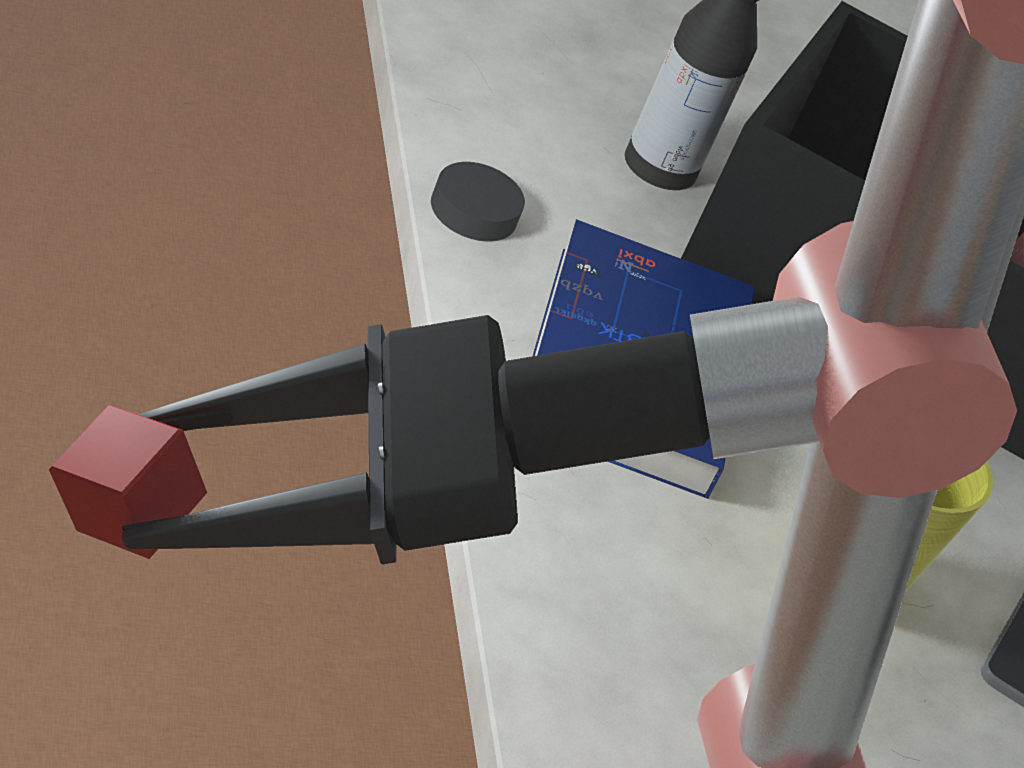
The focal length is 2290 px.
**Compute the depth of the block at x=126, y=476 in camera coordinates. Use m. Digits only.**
0.84

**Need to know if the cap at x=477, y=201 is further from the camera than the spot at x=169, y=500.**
yes

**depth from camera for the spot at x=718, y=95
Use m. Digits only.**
1.51

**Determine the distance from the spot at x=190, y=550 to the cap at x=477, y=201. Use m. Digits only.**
0.69

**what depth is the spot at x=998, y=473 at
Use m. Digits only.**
1.45

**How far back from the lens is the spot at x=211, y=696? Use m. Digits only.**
1.93

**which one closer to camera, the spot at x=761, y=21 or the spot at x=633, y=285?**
spot at x=633, y=285

